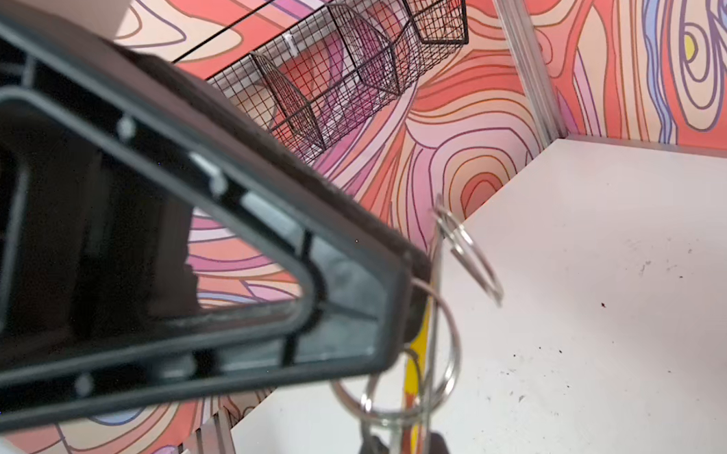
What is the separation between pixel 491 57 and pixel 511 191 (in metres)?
0.23

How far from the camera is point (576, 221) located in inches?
24.92

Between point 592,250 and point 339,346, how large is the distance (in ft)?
1.93

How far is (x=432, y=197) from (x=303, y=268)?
74.7 centimetres

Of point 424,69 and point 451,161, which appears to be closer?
point 424,69

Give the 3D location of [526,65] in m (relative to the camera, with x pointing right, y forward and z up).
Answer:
(0.296, 0.800, 0.276)

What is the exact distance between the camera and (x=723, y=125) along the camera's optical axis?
586 millimetres

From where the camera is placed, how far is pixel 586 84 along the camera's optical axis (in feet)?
2.45

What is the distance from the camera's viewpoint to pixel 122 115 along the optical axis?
2.65 inches

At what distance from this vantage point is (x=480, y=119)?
0.80 m

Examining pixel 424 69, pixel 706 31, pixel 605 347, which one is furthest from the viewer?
pixel 424 69

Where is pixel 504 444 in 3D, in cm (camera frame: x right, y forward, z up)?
(13.7, 44.4, -19.4)

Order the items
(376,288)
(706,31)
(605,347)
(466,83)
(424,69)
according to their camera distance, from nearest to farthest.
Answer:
(376,288) → (605,347) → (706,31) → (424,69) → (466,83)

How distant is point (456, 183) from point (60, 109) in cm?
77.7

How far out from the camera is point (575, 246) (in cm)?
59.5

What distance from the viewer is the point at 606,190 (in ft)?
2.13

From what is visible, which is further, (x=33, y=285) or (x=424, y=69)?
(x=424, y=69)

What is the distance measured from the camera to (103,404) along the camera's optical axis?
71mm

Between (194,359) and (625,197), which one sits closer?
(194,359)

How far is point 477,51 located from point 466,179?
21.1 cm

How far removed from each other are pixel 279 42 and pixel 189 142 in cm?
59.3

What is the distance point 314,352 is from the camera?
0.225 ft

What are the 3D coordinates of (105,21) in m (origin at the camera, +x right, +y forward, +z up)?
(-0.051, 0.094, 0.039)
